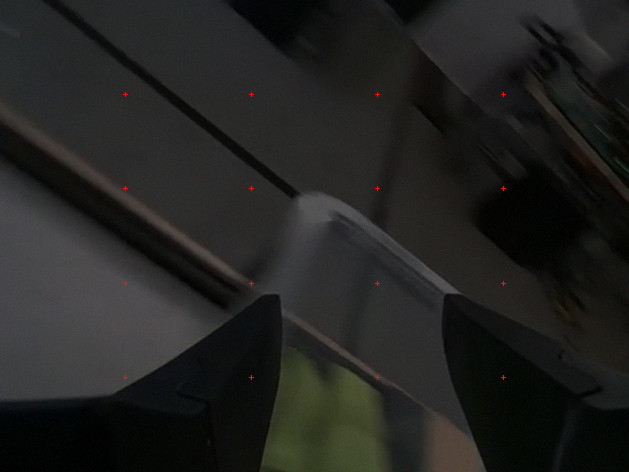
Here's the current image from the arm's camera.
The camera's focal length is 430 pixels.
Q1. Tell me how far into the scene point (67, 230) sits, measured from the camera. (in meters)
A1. 0.32

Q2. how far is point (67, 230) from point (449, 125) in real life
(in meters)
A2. 3.73

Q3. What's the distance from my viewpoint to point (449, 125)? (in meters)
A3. 3.68

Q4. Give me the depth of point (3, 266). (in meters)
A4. 0.28

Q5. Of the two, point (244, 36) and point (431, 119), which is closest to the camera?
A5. point (244, 36)

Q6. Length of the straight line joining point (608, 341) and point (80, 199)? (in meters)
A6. 4.05

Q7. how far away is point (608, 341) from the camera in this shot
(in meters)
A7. 3.38

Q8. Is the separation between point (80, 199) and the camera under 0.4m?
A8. Yes.

